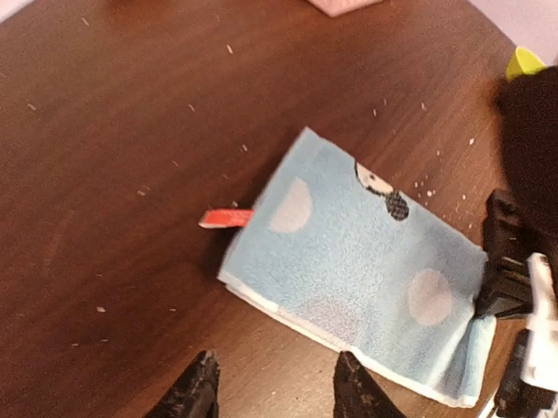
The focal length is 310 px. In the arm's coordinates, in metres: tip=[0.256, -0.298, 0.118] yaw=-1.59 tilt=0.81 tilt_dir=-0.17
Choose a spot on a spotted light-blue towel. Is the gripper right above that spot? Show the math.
Spotted light-blue towel: pixel (339, 257)
Where the gripper would land: (250, 344)
Gap right in the image ≈ 0.059 m
Gap up in the image ≈ 0.059 m
Image right, in the arm's axes = (cos(yaw), sin(yaw)) = (cos(-1.59), sin(-1.59)) = (-0.019, -1.000)
Image up, in the arm's axes = (-sin(yaw), cos(yaw)) = (1.000, -0.019)
Move = gap right · image right + gap up · image up = 0.059 · (-0.019, -1.000) + 0.059 · (1.000, -0.019) = (0.058, -0.060) m
New position = tip + move = (0.256, -0.298) + (0.058, -0.060) = (0.314, -0.358) m
Length of the move = √(0.058² + (-0.060)²) = 0.083 m
Lined up (within 0.02 m)? 0.083 ≥ 0.02, so no
